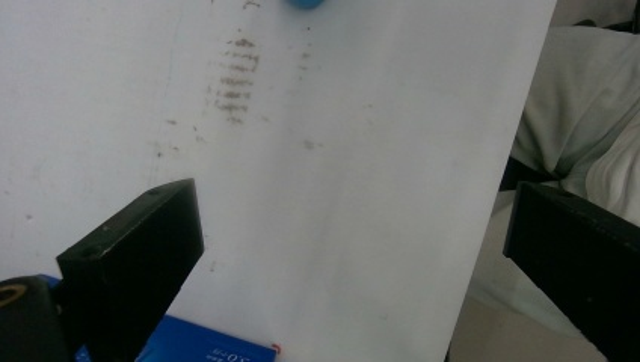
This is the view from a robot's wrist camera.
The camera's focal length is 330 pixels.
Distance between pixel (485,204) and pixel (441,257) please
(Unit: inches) Taking depth into account, pixel (485,204) and pixel (441,257) are 2.2 inches apart.
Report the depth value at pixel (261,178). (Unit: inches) The range from the camera to pixel (261,178) is 11.3 inches.
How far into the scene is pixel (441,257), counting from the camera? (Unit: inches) The camera sees pixel (441,257) at a depth of 10.9 inches.
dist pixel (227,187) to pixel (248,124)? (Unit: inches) Measured point to point, pixel (227,187) and pixel (248,124) are 2.3 inches apart.
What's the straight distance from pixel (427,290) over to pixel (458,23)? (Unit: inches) The estimated distance from pixel (458,23) to pixel (427,290) is 8.8 inches.
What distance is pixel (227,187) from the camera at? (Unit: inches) From the viewpoint of this photo, pixel (227,187) is 11.5 inches away.
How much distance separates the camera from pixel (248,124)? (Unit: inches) Pixel (248,124) is at a depth of 11.2 inches.
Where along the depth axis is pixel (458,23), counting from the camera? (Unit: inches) The image puts pixel (458,23) at a depth of 10.4 inches.
